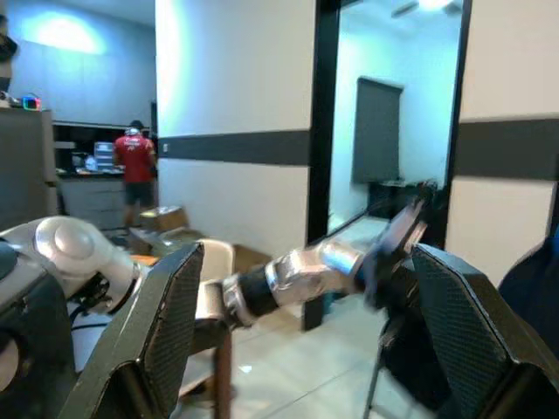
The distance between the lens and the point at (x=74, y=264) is 0.32 meters.
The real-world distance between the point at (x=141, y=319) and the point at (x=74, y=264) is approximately 0.29 meters.
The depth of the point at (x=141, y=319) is 0.07 meters.
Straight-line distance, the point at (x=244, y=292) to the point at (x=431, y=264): 0.33 meters.
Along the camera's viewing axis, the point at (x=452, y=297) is 0.09 meters out.
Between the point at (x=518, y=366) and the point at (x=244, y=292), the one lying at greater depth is the point at (x=244, y=292).
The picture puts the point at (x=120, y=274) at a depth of 0.35 meters.
